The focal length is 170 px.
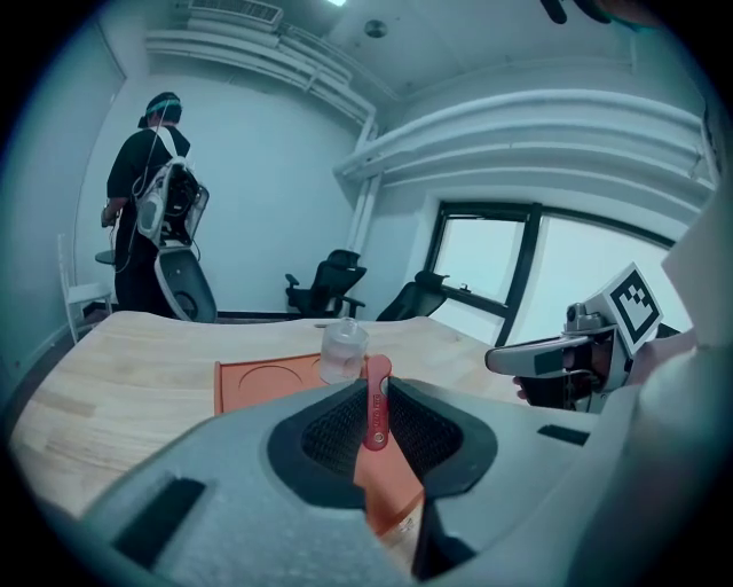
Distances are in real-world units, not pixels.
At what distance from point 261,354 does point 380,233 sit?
183.1 cm

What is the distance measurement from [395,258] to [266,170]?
168.0 cm

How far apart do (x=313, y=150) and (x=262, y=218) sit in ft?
3.29

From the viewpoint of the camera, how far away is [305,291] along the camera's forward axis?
167.0cm

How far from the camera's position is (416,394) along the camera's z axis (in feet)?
0.26

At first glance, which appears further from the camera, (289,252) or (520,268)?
(289,252)

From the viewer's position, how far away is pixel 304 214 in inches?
72.52

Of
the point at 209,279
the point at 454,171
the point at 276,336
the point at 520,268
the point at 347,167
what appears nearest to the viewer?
the point at 276,336

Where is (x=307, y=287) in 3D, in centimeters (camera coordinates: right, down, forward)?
(-80.1, -8.5, 211.4)

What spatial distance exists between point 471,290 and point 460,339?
2.792 feet

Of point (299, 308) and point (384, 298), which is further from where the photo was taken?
point (384, 298)

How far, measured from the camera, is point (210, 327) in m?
0.36

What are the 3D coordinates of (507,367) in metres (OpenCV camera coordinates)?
(0.127, 0.069, 0.129)

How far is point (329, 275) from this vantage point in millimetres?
1431

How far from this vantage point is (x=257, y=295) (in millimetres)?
1775

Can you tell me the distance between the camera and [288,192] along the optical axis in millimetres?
1653

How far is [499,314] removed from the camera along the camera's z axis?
3.887ft
